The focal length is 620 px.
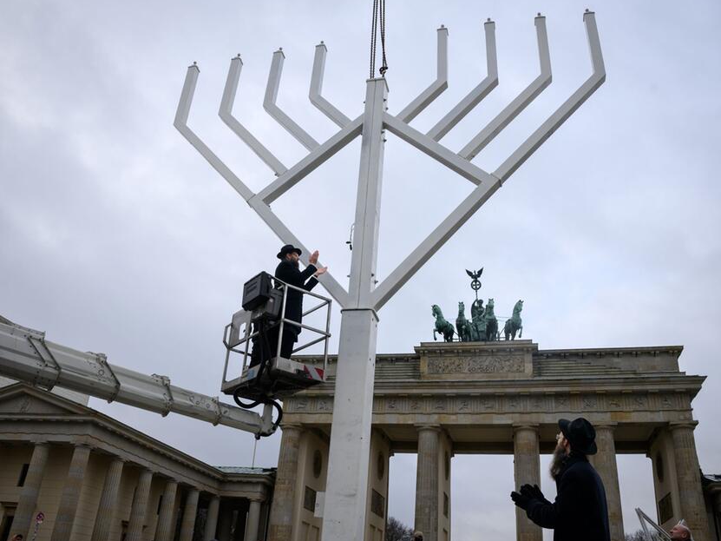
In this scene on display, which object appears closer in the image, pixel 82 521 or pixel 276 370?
pixel 276 370

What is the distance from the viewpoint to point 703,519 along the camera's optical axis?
2678 cm

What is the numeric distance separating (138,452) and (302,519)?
8903 mm

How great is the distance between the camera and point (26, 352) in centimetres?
478

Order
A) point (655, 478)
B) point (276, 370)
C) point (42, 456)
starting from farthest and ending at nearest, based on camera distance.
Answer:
point (655, 478) → point (42, 456) → point (276, 370)

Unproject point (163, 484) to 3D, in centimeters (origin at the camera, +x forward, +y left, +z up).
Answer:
(3506, 1111, -1206)

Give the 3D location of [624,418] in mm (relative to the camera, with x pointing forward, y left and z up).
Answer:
(29538, -12839, -7217)

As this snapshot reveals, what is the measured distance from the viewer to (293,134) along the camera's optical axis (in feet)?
17.9

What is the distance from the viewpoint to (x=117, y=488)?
2886 centimetres

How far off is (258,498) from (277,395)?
3501 centimetres

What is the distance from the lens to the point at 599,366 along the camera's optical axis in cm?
3132

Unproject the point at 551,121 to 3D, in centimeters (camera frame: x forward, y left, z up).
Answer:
(483, -151, 118)

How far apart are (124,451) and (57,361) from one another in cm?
2750

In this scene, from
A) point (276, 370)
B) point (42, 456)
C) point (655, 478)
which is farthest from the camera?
point (655, 478)

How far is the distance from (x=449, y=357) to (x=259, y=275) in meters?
29.2

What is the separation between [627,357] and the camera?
31.3 metres

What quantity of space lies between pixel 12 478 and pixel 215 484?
11025 mm

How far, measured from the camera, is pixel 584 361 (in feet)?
104

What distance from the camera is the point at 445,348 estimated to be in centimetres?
3295

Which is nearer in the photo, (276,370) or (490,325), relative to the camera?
(276,370)

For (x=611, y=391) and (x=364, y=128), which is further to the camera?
(x=611, y=391)

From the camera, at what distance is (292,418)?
108ft

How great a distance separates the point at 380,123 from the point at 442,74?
966 millimetres
